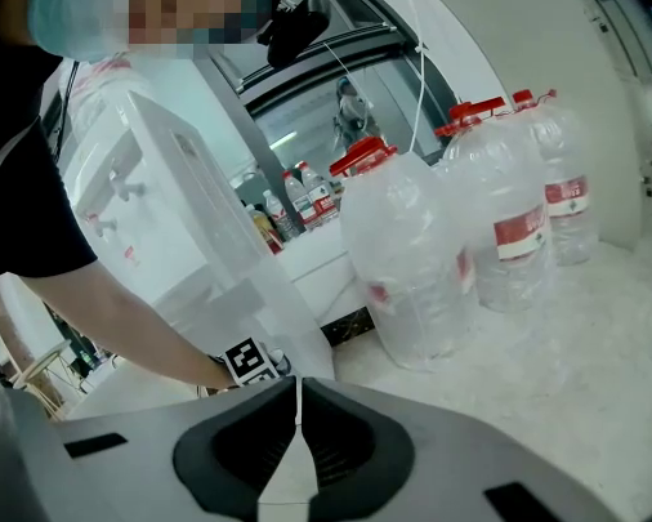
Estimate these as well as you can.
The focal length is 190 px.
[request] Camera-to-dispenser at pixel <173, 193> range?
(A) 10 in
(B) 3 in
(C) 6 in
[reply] A
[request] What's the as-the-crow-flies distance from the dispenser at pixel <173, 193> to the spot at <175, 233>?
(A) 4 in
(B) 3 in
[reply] B
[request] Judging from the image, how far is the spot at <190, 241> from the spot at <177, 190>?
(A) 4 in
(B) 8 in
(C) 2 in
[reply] A
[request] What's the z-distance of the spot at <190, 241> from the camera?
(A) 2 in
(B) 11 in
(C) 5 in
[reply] B
